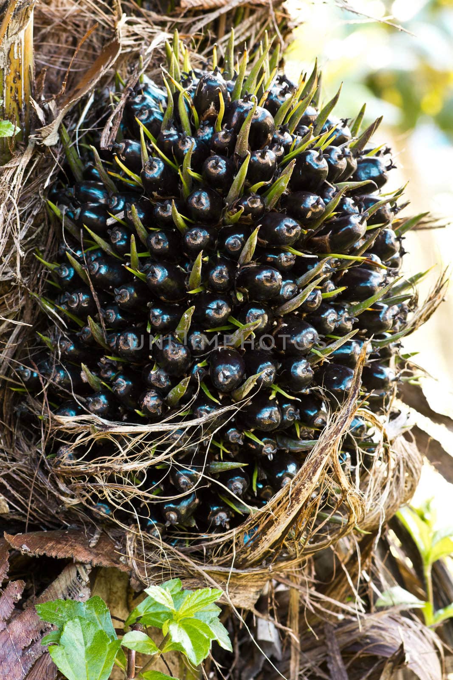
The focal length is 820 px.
Q: gripper aperture needed for the green leaf near (417,531) (cm)? Roughly is fine.
A: 2 centimeters
Q: how long the green fruit spike near (71,154) is (cm)? Roughly is fine.
A: 6 centimeters
Q: Looking at the picture, what's the actual width of the oil palm fruit bunch (cm)? Roughly is fine.
A: 29 centimeters
Q: checking depth order, the oil palm fruit bunch or the green leaf near (417,531) nearer the camera?
A: The oil palm fruit bunch
Q: Determine the physical width of the green fruit spike near (71,154). Give it in cm. Roughly is fine.
A: 1 centimeter
